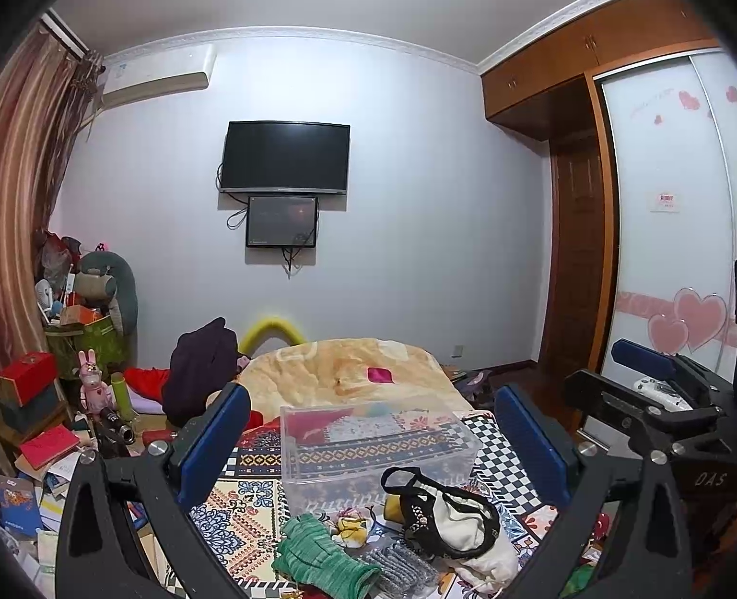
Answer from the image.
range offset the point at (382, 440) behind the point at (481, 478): 0.10 metres
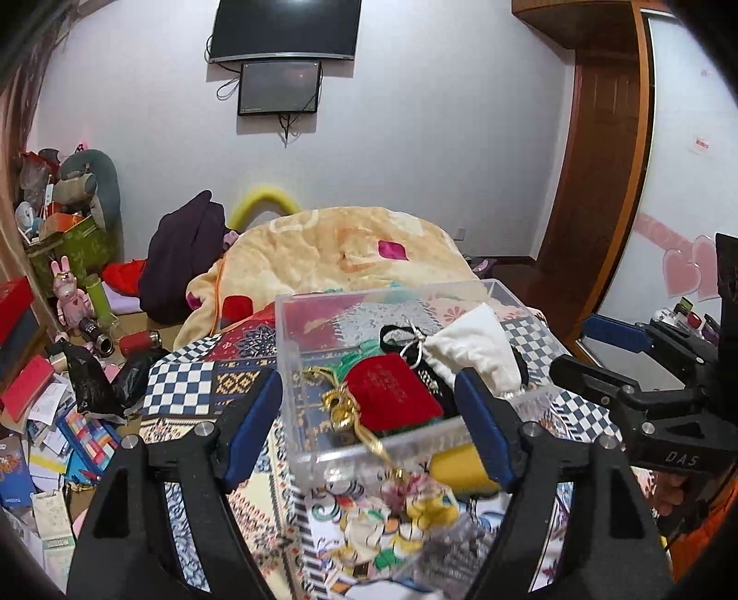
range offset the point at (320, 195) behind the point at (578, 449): 1.43 metres
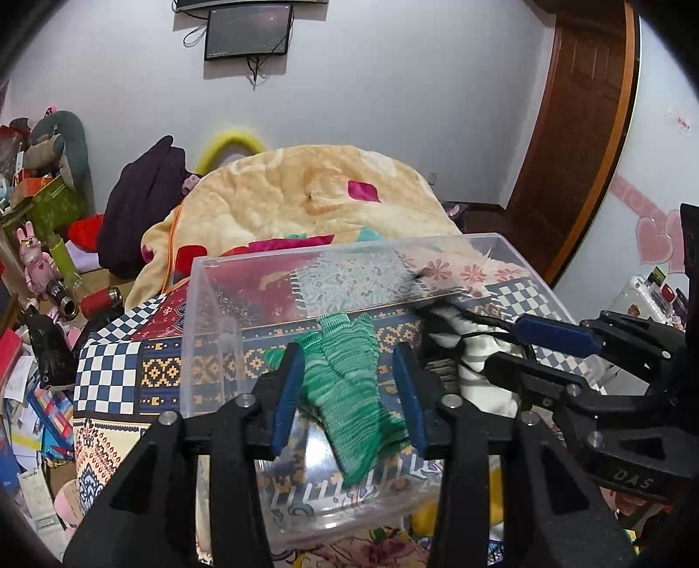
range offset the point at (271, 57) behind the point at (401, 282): 0.70 metres
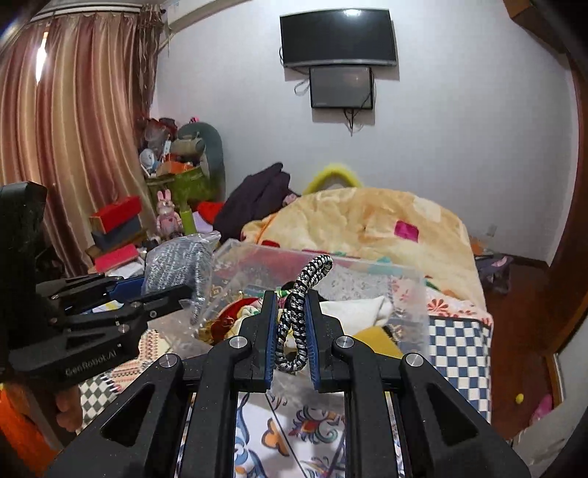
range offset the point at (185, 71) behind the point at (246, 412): 1.24 metres
